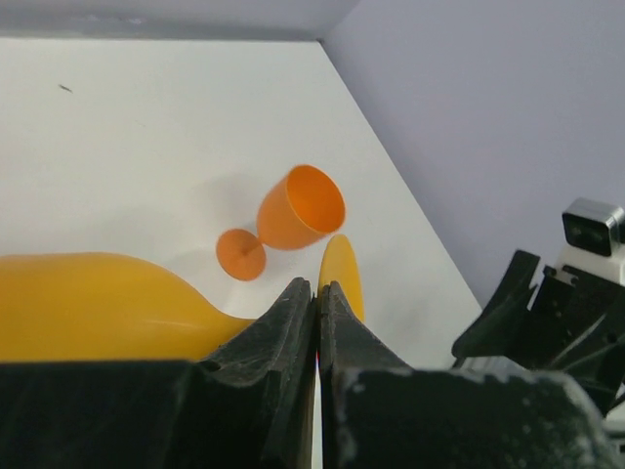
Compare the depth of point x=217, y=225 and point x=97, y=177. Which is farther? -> My answer is point x=217, y=225.
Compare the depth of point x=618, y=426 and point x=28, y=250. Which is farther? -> My answer is point x=618, y=426.
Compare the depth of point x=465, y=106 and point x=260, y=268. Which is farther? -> My answer is point x=465, y=106.
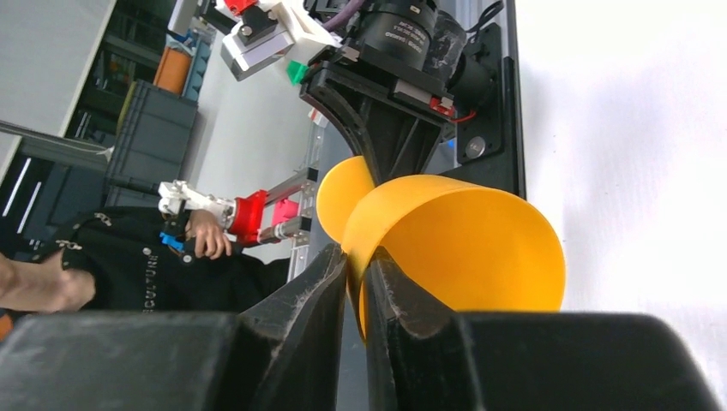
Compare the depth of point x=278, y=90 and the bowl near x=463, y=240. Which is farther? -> My answer is point x=278, y=90.
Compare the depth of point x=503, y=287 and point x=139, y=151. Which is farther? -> My answer is point x=139, y=151.
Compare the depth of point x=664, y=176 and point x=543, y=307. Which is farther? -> My answer is point x=664, y=176.
